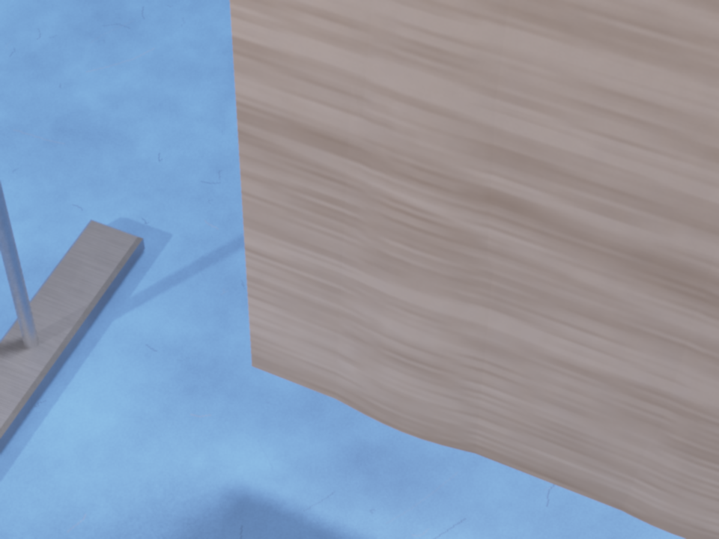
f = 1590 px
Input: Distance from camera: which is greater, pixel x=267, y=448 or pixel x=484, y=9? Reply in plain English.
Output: Comparing pixel x=267, y=448 with pixel x=484, y=9, the object at greater depth is pixel x=267, y=448.
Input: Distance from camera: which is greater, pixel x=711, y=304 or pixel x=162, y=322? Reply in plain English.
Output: Comparing pixel x=711, y=304 with pixel x=162, y=322, the object at greater depth is pixel x=162, y=322.
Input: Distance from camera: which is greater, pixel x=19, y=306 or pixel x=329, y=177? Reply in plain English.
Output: Comparing pixel x=19, y=306 with pixel x=329, y=177, the object at greater depth is pixel x=19, y=306.
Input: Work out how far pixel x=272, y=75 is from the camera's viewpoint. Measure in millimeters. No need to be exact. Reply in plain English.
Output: Pixel x=272, y=75 has a depth from the camera of 529 millimeters.
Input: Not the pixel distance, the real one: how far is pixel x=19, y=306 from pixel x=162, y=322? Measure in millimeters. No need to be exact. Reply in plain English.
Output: From pixel x=19, y=306 to pixel x=162, y=322 it is 78 millimeters.
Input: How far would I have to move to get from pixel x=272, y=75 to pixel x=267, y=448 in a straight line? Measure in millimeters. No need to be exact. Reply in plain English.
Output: Measured in 3D, the distance from pixel x=272, y=75 to pixel x=267, y=448 is 245 millimeters.
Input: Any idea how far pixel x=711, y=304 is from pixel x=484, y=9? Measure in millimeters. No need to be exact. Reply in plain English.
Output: Straight-line distance, pixel x=711, y=304 to pixel x=484, y=9: 126 millimeters.
